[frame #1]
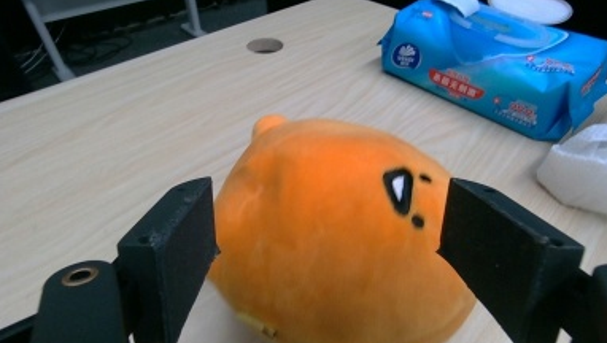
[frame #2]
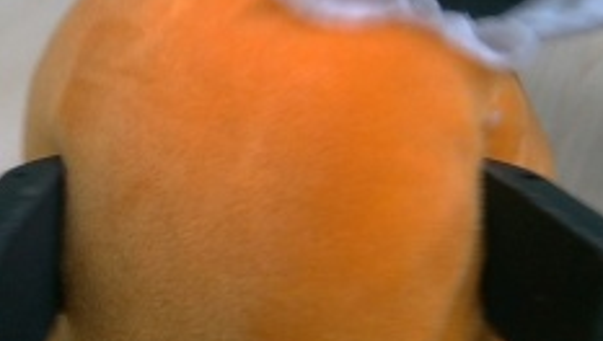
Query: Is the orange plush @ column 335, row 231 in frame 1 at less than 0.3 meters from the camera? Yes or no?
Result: yes
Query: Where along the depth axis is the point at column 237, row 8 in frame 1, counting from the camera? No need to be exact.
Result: ~2.33 meters
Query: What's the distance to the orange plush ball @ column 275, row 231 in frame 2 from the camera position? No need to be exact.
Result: ~0.08 meters
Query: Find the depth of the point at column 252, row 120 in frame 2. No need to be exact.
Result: ~0.08 meters
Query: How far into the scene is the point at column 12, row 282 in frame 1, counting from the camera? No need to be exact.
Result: ~0.22 meters
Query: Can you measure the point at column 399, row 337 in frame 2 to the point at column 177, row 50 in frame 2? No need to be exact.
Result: ~0.05 meters
